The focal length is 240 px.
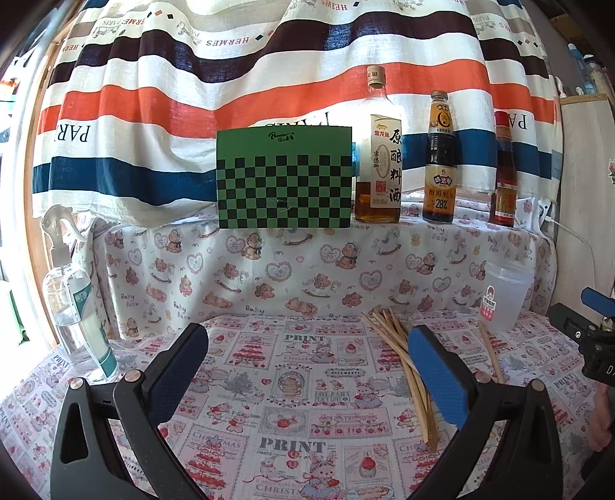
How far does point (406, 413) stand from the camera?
17.2 centimetres

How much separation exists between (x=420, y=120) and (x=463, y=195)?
0.751ft

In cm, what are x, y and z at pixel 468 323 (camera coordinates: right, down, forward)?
(26.6, 10.9, 30.9)

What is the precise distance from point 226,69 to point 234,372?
48.7 centimetres

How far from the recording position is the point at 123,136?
0.881ft

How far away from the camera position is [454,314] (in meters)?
0.34

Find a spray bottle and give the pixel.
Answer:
(73, 307)

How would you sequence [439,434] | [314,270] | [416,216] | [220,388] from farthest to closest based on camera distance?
1. [416,216]
2. [314,270]
3. [220,388]
4. [439,434]

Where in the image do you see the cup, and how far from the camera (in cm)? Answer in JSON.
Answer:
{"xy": [505, 296], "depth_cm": 25.8}

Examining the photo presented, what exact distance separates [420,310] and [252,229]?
29.6 centimetres

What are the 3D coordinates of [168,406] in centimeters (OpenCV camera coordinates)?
(-5.0, 5.5, 6.2)

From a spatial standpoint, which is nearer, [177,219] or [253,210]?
[253,210]

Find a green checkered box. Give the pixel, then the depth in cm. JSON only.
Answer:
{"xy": [284, 177], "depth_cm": 27.5}

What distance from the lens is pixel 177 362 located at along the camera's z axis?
0.07 m

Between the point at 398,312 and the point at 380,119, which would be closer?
the point at 380,119

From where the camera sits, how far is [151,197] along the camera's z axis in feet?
1.06

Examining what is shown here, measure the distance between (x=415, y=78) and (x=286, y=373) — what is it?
1.643 feet

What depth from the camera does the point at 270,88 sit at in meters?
0.30

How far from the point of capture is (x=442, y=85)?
0.29 m

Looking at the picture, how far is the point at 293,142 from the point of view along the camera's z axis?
0.26 metres
